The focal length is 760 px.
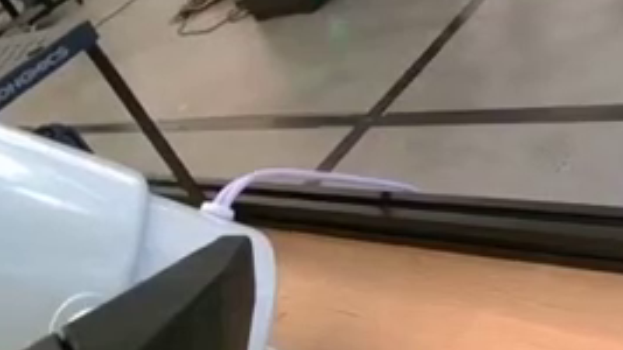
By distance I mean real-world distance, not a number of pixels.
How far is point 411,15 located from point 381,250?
252.7 cm

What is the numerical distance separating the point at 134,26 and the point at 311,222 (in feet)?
13.779

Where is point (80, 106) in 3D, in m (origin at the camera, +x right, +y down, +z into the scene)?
(-1.009, -0.309, 3.482)

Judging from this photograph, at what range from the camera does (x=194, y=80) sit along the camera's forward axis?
332.3 centimetres

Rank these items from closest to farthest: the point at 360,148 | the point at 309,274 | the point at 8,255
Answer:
1. the point at 8,255
2. the point at 309,274
3. the point at 360,148

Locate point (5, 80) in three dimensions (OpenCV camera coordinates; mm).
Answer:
(-151, -48, 396)

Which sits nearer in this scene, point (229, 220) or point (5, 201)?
point (5, 201)

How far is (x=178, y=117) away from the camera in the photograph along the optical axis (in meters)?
3.042

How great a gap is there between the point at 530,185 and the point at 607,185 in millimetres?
181

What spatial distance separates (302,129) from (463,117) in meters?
0.580

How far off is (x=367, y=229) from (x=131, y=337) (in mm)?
332

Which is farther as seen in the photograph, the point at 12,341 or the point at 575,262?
the point at 575,262

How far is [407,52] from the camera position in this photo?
2.553 meters

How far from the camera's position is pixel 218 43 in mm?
3605

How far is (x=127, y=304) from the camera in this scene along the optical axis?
0.084 metres

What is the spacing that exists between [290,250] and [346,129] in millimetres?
1879

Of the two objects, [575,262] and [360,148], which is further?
[360,148]

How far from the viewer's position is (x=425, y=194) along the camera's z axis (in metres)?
0.383

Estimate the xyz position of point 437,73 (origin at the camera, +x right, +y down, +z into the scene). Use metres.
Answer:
(0.405, -0.324, 2.376)

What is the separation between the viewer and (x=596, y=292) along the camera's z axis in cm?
29.8

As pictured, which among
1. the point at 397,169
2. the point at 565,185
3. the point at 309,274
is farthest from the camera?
the point at 397,169

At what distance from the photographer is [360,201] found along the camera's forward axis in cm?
40.6

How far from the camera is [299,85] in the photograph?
9.030 ft
